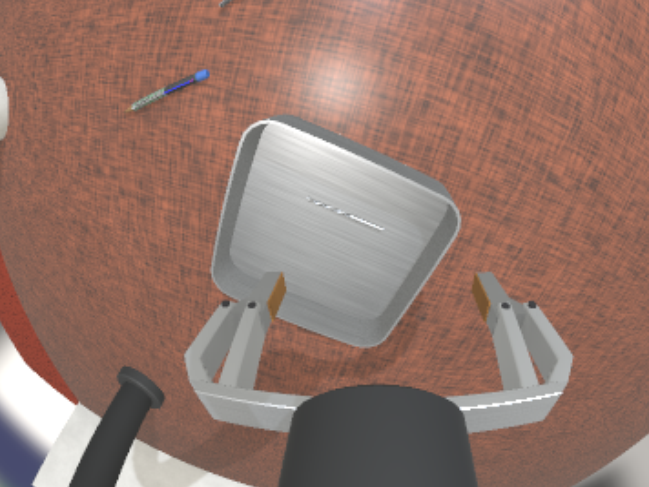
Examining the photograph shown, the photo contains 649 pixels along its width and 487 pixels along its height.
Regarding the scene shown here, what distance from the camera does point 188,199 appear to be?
0.768 feet

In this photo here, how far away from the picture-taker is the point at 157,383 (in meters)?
0.41

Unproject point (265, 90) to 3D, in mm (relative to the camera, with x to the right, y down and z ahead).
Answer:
(-42, -99, 184)

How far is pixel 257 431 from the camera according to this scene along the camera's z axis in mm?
420

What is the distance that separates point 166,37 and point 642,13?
0.36 meters

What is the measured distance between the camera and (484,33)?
0.456ft

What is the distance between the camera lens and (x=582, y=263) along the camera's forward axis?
0.652 feet

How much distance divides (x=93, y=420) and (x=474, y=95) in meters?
1.14

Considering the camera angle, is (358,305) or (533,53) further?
(358,305)

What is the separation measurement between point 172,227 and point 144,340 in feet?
0.67

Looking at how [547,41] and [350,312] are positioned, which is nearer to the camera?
[547,41]

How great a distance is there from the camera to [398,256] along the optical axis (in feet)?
0.73

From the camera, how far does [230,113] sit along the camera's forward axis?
195mm

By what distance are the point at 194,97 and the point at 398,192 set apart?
6.40 inches

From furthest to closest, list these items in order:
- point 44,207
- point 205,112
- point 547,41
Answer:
point 44,207, point 205,112, point 547,41

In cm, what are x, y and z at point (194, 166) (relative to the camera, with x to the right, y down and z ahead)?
(-10.3, -5.7, 21.9)

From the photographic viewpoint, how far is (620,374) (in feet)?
0.86
